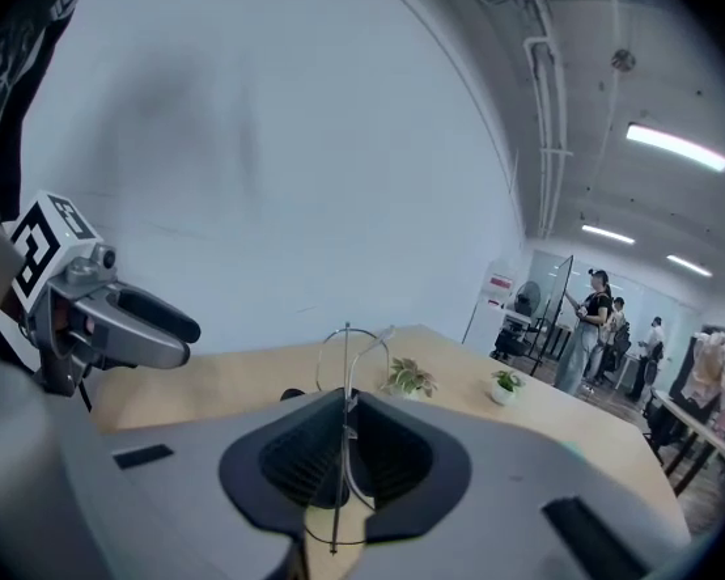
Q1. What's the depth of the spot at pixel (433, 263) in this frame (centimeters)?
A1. approx. 98.2 cm

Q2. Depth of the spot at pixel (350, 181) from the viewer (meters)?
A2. approx. 0.516 m

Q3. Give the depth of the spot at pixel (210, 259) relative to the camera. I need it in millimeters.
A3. approx. 336 mm

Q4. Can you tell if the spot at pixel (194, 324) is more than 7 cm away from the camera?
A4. yep

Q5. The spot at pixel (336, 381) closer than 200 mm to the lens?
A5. nope

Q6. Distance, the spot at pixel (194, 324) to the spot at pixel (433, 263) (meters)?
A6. approx. 0.995 m

